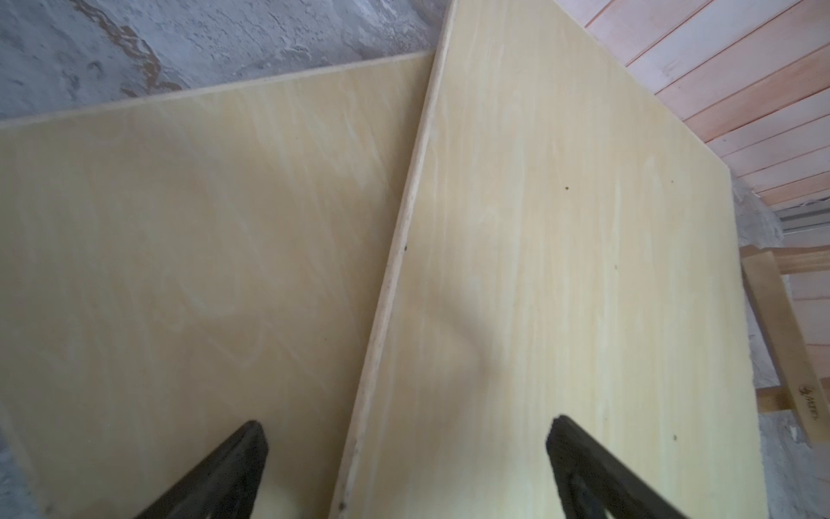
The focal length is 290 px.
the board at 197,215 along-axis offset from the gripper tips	3.4 cm
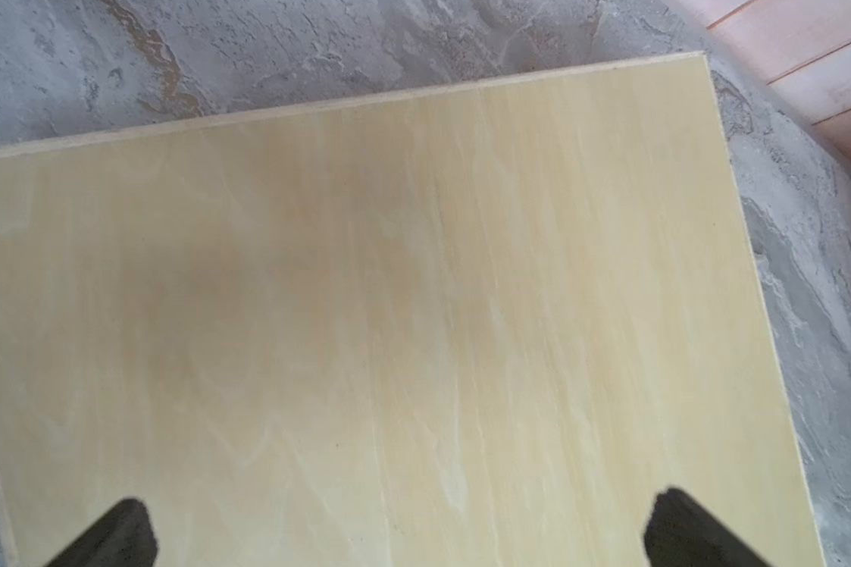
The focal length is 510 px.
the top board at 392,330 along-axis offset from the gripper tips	7.9 cm
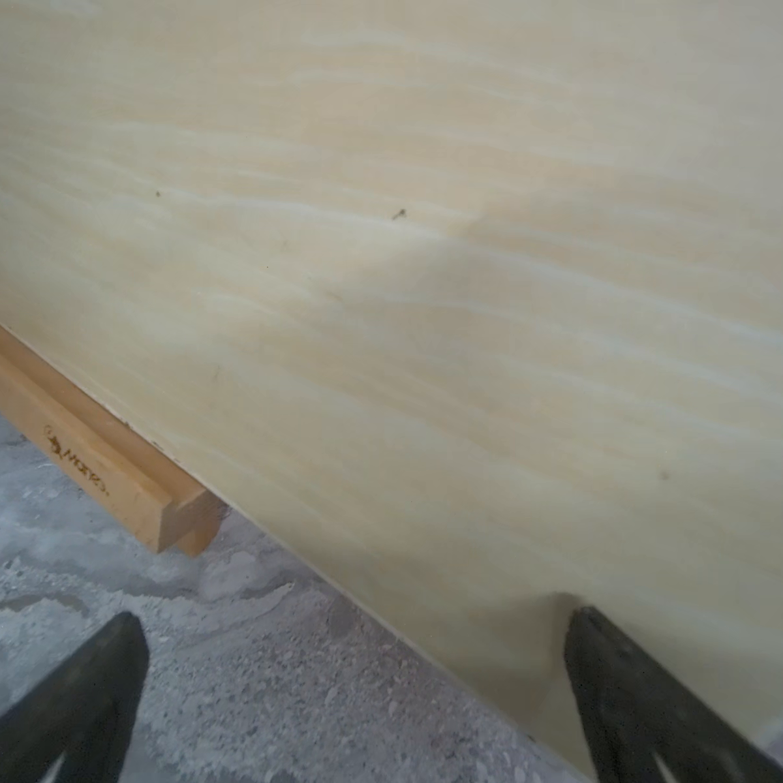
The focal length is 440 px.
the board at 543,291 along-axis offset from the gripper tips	1.7 cm
